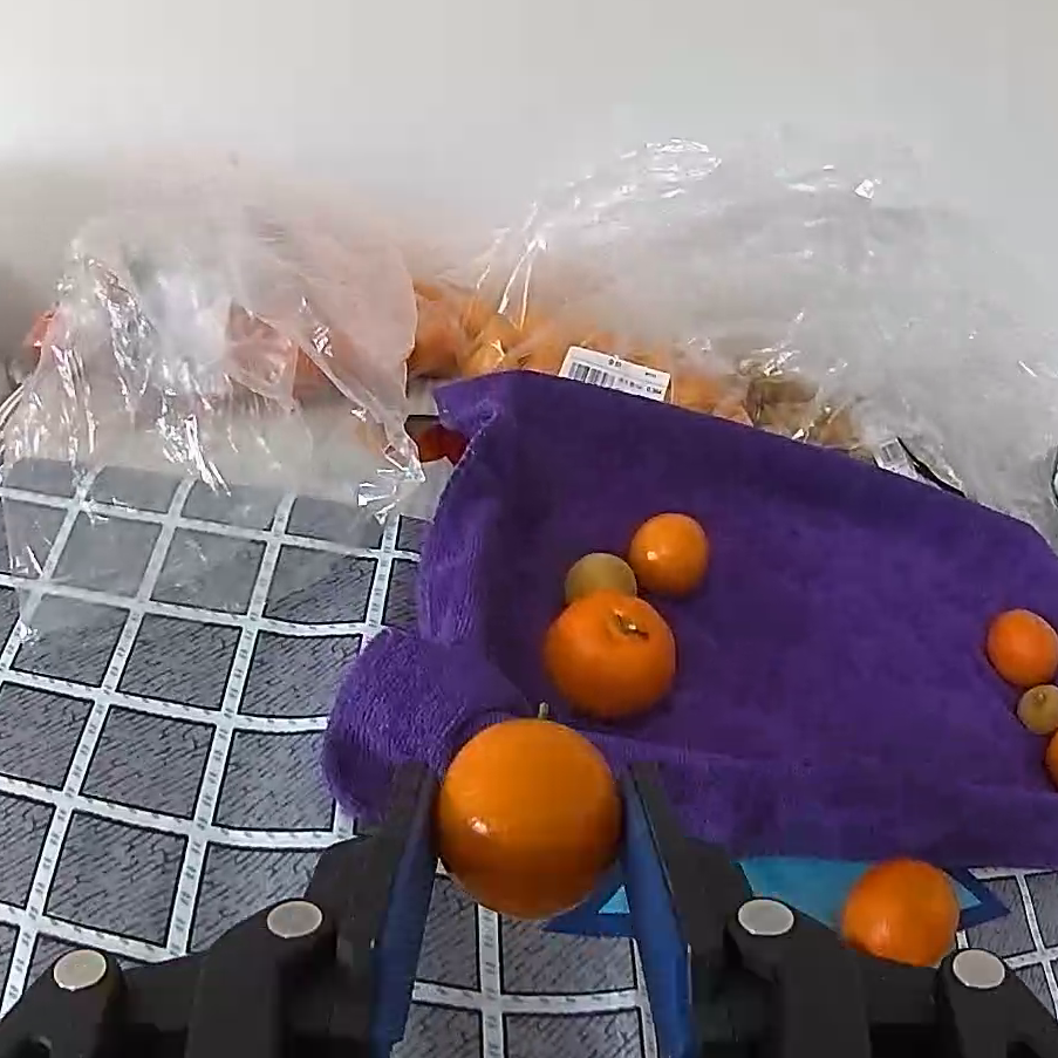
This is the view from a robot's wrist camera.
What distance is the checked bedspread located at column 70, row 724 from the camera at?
19.0 cm.
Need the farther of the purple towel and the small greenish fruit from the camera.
The purple towel.
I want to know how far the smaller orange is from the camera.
27.1 cm.
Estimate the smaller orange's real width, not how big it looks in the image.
3.2 cm.
